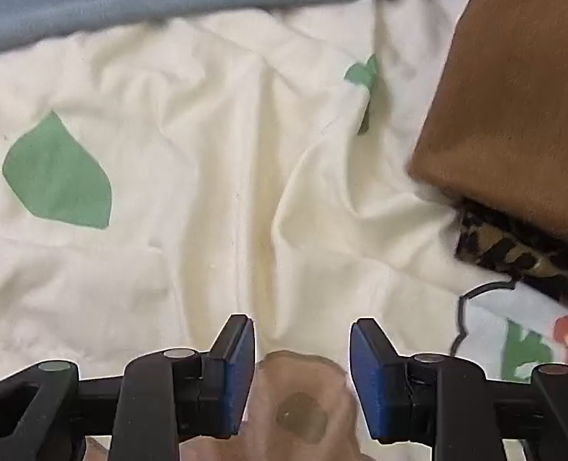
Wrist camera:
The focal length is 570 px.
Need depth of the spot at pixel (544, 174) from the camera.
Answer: About 25.5 cm
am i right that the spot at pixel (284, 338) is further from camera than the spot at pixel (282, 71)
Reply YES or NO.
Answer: NO
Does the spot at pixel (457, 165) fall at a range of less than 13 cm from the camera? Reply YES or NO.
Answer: NO
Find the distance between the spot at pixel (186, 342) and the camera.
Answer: About 26.3 cm
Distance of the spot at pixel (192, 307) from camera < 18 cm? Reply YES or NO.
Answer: NO
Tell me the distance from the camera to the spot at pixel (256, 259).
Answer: About 27.3 cm
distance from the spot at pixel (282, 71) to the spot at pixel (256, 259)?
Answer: About 11.8 cm
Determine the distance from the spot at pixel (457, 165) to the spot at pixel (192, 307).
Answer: About 14.4 cm
